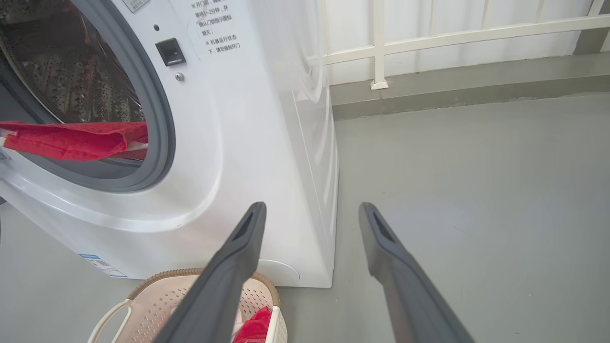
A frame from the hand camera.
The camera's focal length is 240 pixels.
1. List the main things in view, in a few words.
Washing machine, laundry basket, red cloth, white railing, gripper jaws
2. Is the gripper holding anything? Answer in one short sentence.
No, its jaws are open with nothing held between them.
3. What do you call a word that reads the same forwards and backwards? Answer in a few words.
A palindrome
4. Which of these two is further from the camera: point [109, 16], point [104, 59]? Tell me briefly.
That's point [104, 59].
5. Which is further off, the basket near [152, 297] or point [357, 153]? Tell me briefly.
Looks like point [357, 153].
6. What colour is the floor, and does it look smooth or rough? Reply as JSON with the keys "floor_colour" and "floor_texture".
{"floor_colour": "grey", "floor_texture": "smooth"}
